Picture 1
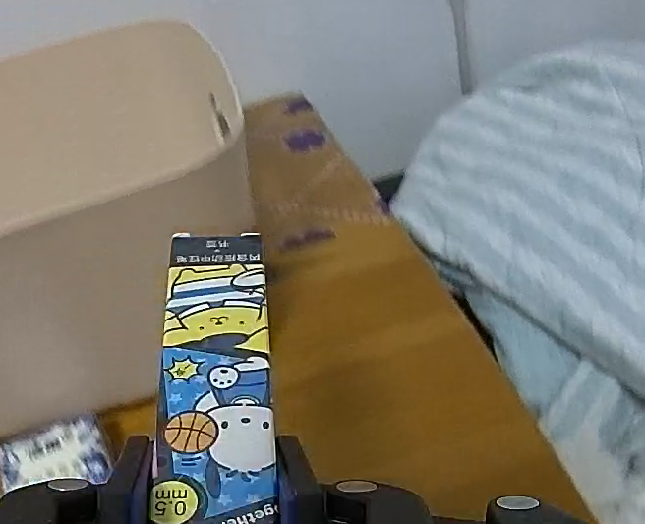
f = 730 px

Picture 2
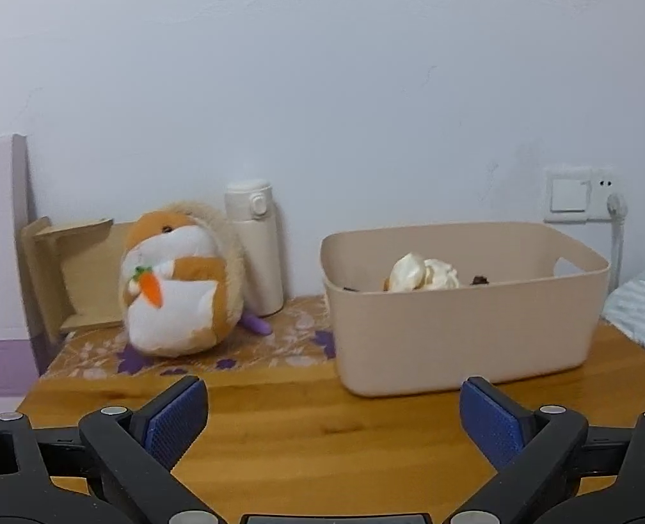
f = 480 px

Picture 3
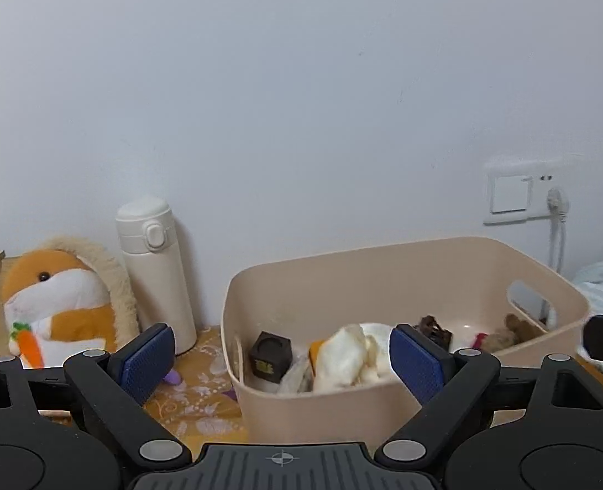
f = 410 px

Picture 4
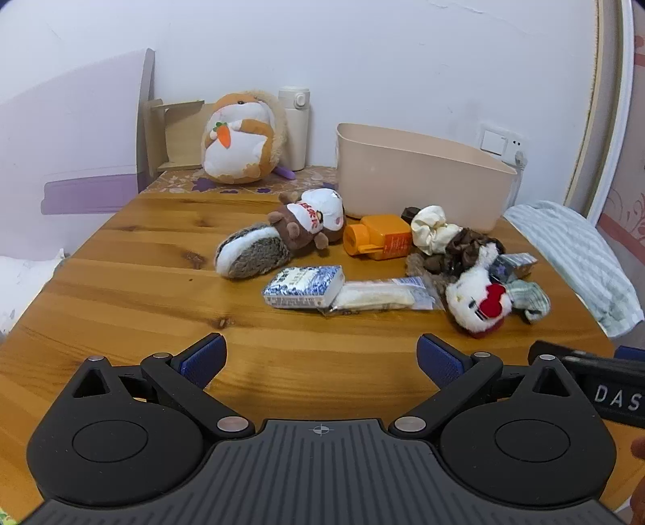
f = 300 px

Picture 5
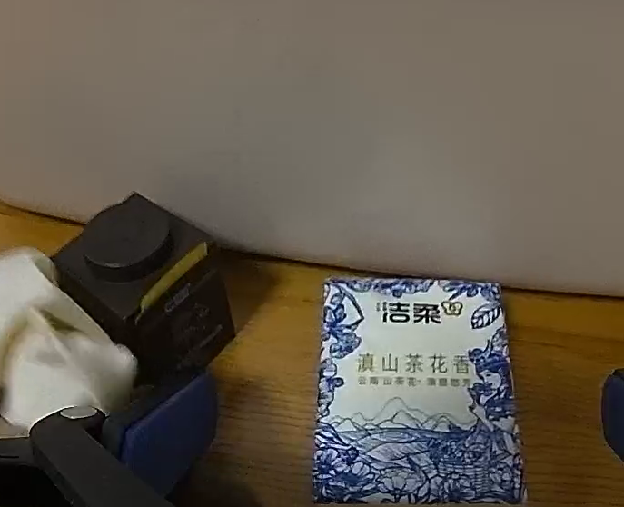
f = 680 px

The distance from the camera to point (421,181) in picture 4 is 15.3 inches.
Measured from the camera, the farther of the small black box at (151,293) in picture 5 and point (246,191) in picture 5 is point (246,191) in picture 5.
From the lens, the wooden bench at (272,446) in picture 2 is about 15.4 inches away.
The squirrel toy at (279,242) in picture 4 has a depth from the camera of 12.0 inches.
